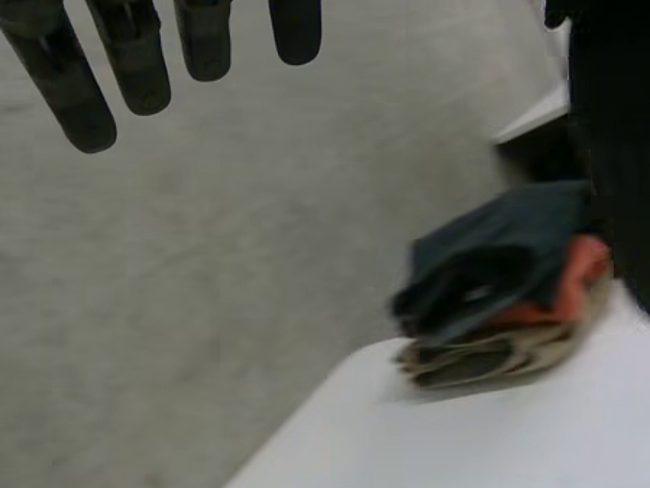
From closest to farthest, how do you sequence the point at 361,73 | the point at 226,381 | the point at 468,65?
the point at 226,381 → the point at 361,73 → the point at 468,65

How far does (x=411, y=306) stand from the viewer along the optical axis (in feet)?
2.053

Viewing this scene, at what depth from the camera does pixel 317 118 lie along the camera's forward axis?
116.2 cm

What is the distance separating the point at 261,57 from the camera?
42.97 inches

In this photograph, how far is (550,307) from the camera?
57.4cm

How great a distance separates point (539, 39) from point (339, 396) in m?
2.115

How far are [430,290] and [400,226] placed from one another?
0.656m

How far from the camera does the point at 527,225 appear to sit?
1.905 ft

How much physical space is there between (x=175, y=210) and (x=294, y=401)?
13.78 inches

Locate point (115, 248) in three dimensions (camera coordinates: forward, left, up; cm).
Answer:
(75.1, 27.9, -0.6)

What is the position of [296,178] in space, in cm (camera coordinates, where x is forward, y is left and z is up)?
(105.9, 5.4, 12.0)

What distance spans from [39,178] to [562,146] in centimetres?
167.2

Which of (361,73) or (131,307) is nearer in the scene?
(131,307)

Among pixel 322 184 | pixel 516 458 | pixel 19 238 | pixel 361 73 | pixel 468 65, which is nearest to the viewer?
pixel 516 458

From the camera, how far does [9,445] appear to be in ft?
1.935

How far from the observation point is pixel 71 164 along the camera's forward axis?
0.744 metres

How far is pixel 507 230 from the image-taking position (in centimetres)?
58.7

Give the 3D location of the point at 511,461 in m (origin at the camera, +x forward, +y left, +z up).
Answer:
(0.493, -0.164, -0.191)

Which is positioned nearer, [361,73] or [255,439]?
[255,439]

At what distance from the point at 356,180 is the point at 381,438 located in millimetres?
650

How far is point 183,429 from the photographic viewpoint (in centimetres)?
74.0

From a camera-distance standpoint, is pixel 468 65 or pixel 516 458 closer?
pixel 516 458

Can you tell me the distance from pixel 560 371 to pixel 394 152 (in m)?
0.825
